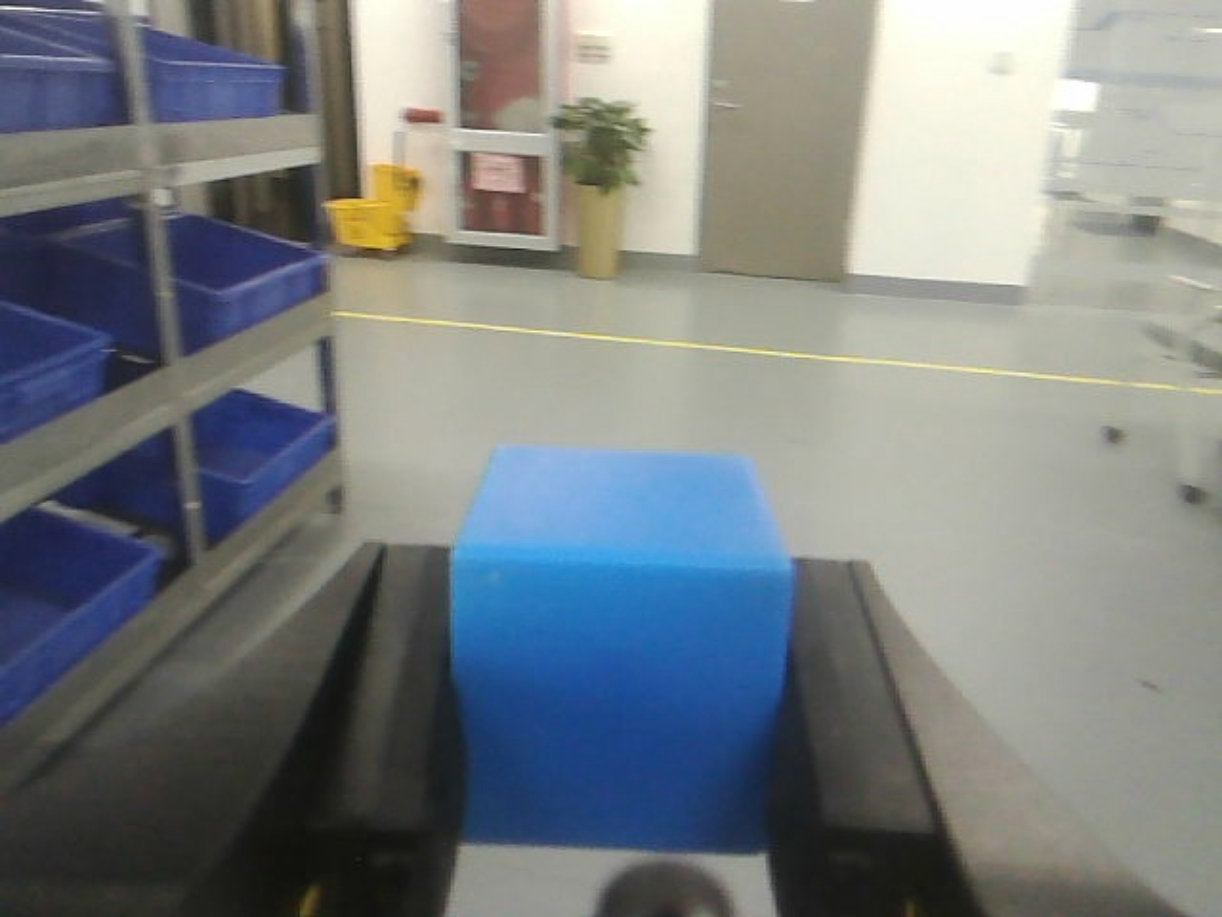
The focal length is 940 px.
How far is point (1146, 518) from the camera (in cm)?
247.1
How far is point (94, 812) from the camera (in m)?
0.065
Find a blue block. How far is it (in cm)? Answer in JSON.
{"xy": [625, 577], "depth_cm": 9.1}
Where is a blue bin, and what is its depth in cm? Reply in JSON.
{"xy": [73, 581], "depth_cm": 163.4}
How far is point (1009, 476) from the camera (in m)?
2.700
